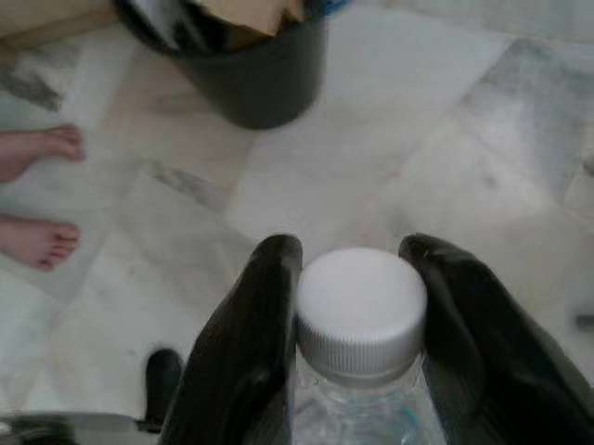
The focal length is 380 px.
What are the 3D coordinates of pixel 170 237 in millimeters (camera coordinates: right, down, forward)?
(-235, 45, 717)

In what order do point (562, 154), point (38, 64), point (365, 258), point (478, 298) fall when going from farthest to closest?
point (38, 64), point (562, 154), point (365, 258), point (478, 298)

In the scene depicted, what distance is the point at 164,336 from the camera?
68.7 centimetres

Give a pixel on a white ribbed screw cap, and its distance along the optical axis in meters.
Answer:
(361, 316), 0.071 meters

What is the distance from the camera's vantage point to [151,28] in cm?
50.6

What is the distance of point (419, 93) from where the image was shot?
0.699 m

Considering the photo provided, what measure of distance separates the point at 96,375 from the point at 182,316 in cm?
19.5

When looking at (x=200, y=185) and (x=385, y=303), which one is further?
(x=200, y=185)

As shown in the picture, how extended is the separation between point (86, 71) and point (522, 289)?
3.228 feet

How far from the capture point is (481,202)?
66.1 cm

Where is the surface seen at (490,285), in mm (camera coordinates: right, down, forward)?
(36, 13, 67)

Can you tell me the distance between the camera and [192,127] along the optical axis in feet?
2.534

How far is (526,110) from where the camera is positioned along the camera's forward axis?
67.3cm

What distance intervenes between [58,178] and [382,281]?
2.890 feet

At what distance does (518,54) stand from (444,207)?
0.318 m

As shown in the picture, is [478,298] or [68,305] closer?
[478,298]

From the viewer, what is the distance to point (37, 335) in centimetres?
72.3

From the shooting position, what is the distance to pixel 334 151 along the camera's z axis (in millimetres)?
703
